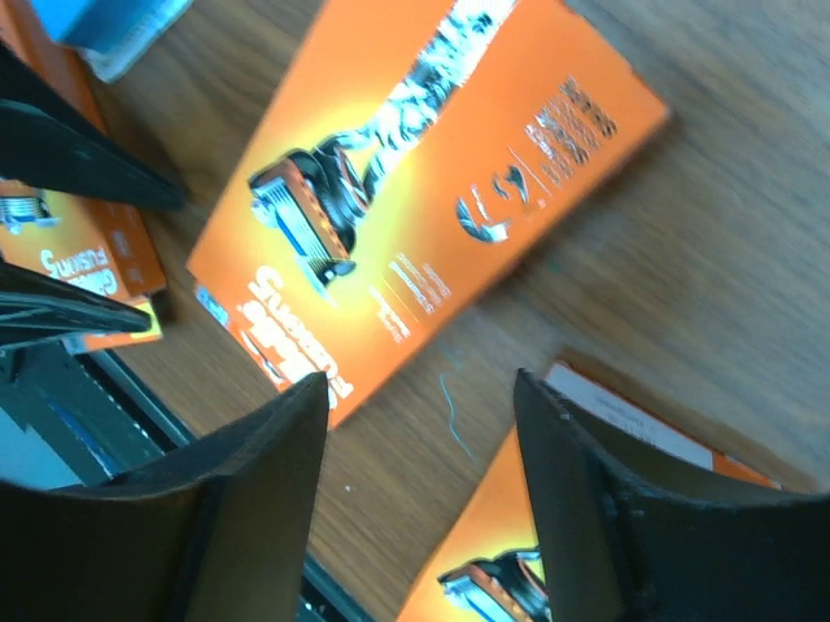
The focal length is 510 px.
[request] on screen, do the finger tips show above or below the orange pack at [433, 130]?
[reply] below
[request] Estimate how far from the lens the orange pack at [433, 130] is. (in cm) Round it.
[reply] 16
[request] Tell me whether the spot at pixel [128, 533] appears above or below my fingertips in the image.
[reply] below
